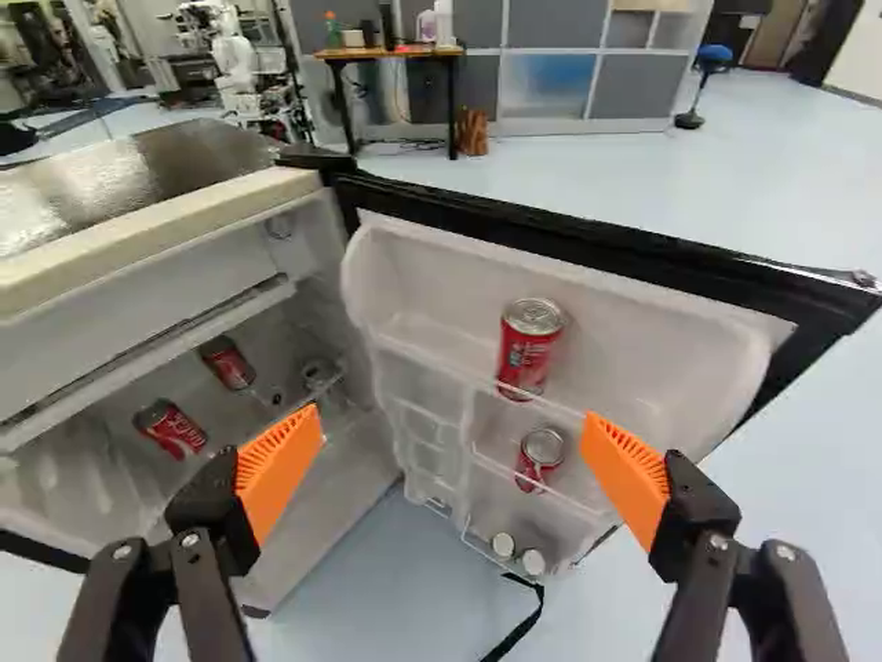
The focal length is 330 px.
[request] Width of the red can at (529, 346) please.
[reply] 4.8 cm
